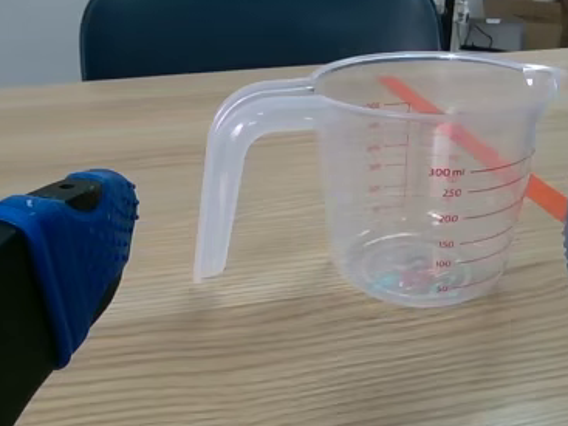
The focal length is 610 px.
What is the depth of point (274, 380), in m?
0.209
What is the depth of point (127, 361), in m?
0.218
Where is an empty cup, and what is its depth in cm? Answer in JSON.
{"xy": [427, 174], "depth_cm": 21.2}
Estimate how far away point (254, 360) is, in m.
0.218
